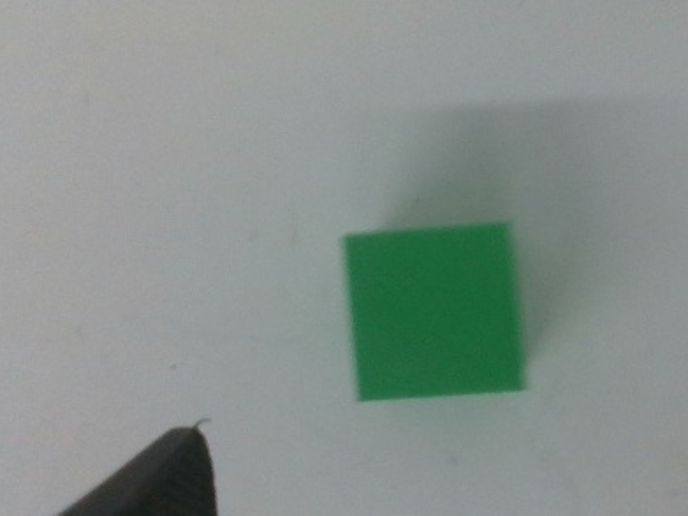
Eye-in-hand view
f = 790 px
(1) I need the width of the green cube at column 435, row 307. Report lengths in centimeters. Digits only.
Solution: 4.8
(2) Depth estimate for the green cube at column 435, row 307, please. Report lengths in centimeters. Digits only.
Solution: 22.3
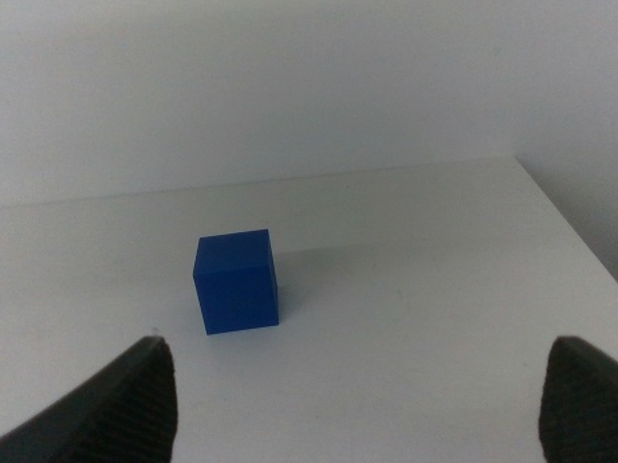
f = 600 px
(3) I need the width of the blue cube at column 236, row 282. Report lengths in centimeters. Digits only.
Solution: 5.2
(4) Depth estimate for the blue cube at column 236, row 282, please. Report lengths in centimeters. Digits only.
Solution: 39.6
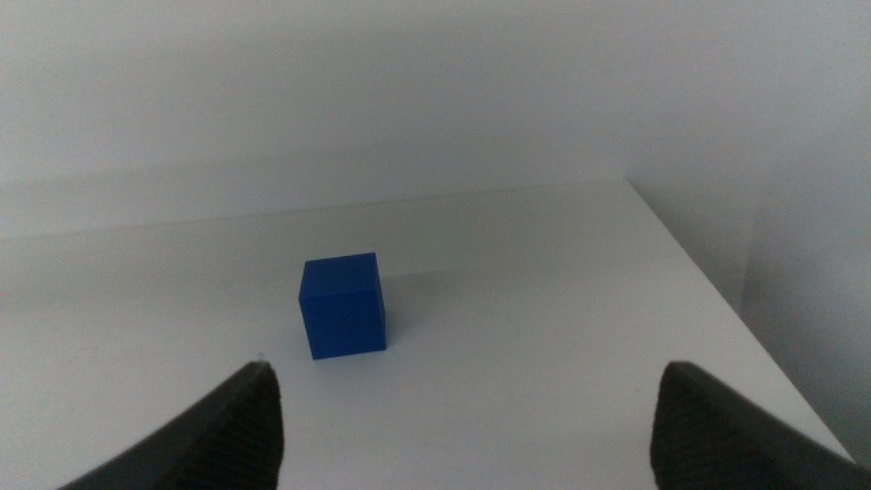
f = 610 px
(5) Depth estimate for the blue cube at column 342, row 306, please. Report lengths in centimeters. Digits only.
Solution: 39.5
